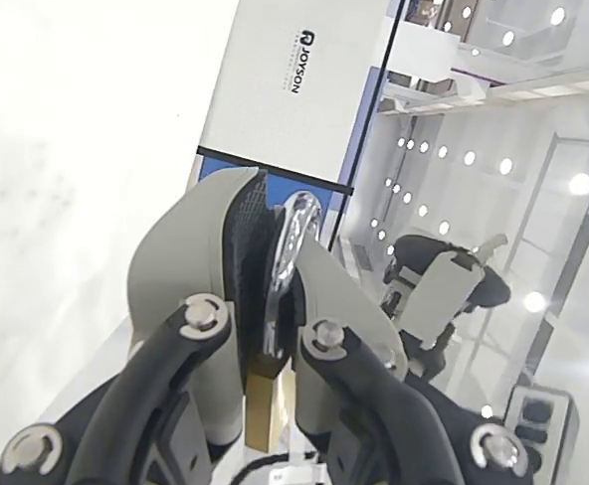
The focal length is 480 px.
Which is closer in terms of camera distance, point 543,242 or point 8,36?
point 8,36

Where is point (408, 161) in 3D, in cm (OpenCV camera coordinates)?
(266.9, -190.1, 1116.5)

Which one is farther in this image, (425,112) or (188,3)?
(425,112)

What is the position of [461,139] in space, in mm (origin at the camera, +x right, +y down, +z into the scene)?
(3836, -2369, 10943)

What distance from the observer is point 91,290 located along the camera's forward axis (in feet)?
1.49

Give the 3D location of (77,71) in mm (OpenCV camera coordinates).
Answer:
(-138, -109, 289)

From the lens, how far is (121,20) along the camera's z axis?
0.33m

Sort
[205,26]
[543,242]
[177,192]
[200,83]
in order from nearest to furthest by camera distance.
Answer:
[205,26]
[200,83]
[177,192]
[543,242]

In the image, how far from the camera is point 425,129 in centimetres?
1098.0

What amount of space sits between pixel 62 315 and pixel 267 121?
297.7 cm

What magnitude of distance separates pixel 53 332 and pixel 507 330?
386.63 inches

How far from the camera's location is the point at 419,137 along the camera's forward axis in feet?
36.15

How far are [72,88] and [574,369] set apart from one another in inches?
359.29

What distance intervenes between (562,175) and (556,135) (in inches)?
30.47

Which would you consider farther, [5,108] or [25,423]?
[25,423]

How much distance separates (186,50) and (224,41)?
179mm

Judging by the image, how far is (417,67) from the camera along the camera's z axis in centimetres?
942.9

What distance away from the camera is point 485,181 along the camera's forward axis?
33.650 ft

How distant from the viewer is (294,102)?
3.17 metres

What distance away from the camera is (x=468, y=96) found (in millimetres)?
9972

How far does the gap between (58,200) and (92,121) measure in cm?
6.1

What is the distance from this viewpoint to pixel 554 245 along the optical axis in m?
8.68

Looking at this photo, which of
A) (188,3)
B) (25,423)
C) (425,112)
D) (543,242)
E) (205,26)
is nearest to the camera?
(25,423)
